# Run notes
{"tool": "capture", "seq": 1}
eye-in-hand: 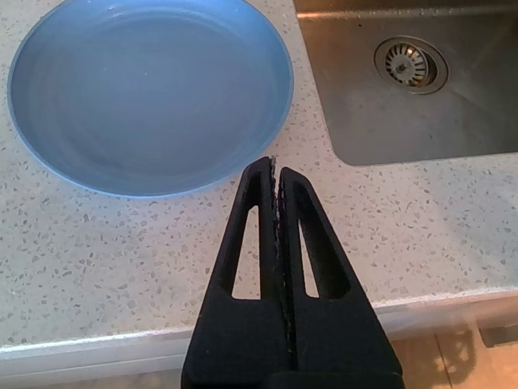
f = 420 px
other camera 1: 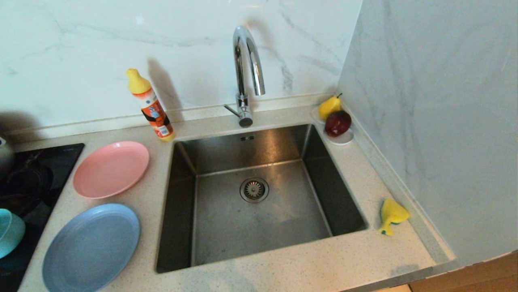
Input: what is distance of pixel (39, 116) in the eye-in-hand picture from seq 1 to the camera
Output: Around 0.266 meters.
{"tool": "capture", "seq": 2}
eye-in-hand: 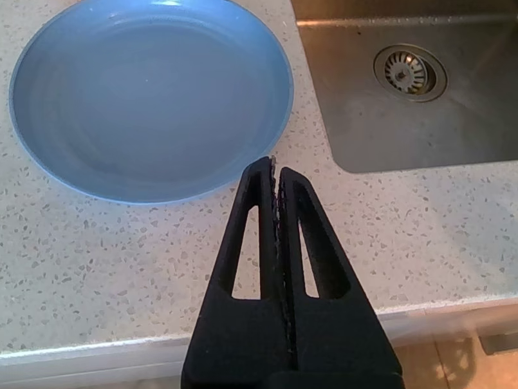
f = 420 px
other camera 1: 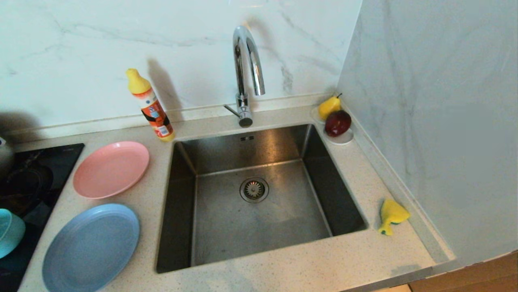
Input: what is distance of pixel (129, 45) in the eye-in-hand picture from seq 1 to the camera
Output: Close to 0.316 meters.
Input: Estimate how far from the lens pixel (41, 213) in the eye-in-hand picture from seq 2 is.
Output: Maybe 0.252 meters.
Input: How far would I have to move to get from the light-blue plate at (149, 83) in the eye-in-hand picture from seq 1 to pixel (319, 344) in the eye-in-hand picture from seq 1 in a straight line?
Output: Somewhere around 0.269 meters.
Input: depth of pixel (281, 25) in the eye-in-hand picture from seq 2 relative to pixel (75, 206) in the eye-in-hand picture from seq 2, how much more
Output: 0.101 meters more distance.
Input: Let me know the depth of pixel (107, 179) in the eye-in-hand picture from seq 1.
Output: Depth: 0.250 meters.
